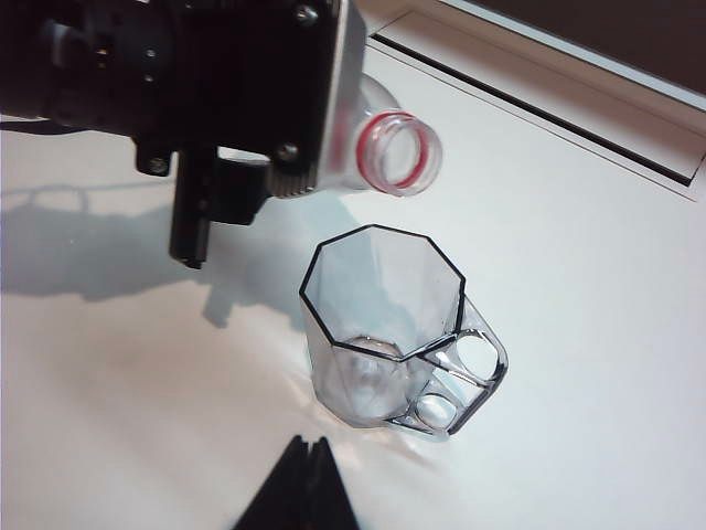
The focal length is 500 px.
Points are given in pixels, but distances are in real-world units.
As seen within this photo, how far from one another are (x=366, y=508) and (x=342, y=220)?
0.212 metres

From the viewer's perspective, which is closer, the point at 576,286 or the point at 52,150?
the point at 576,286

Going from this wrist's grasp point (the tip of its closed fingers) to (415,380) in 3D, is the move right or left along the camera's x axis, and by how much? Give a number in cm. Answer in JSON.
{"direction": "right", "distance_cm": 3.8}

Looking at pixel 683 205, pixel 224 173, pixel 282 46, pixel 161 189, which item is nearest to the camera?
pixel 282 46

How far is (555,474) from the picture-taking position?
0.289m

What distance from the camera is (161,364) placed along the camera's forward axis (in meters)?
0.312

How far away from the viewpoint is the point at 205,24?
0.609 ft

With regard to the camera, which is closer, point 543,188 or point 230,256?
point 230,256

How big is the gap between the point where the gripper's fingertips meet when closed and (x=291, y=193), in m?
0.113

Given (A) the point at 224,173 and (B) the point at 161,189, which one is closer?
(A) the point at 224,173

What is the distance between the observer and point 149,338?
12.72 inches

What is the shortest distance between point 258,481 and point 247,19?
0.227 metres

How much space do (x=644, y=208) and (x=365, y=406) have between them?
0.317 metres

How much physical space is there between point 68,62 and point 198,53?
0.149 feet

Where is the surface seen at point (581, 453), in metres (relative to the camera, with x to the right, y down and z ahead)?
(0.131, 0.112, 0.298)

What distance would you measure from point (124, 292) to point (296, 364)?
13.0cm

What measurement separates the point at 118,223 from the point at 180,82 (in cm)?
22.1

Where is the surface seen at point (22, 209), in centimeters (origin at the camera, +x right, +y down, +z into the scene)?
(-25.6, -4.1, 38.2)

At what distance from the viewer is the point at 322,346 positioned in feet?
0.757

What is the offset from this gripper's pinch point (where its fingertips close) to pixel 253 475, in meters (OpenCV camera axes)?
(-0.049, 0.079, 0.180)

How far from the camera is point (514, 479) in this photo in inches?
11.22

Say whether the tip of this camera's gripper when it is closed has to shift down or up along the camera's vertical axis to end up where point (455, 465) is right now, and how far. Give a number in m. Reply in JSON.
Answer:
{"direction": "down", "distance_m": 0.078}

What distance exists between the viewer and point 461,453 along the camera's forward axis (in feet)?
0.958

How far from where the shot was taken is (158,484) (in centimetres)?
27.0

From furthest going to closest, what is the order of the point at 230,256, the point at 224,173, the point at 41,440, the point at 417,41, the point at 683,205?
1. the point at 417,41
2. the point at 683,205
3. the point at 230,256
4. the point at 41,440
5. the point at 224,173

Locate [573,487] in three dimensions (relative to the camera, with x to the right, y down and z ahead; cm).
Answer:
(12.1, 12.6, 28.5)

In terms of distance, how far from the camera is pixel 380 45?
22.61 inches
